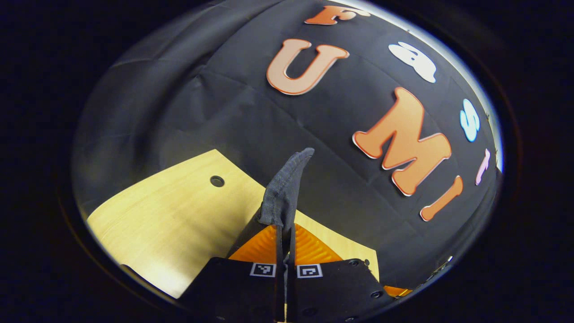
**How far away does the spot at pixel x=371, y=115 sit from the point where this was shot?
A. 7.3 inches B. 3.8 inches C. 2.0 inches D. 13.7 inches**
D

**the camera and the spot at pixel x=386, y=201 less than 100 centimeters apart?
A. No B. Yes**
B

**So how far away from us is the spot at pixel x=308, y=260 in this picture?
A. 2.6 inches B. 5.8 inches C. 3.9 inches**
A

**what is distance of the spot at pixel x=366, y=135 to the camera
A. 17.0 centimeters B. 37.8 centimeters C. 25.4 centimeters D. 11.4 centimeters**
B

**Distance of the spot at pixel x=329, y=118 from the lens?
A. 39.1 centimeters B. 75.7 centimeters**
A

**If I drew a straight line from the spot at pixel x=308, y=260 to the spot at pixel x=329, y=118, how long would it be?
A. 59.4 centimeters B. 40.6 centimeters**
B

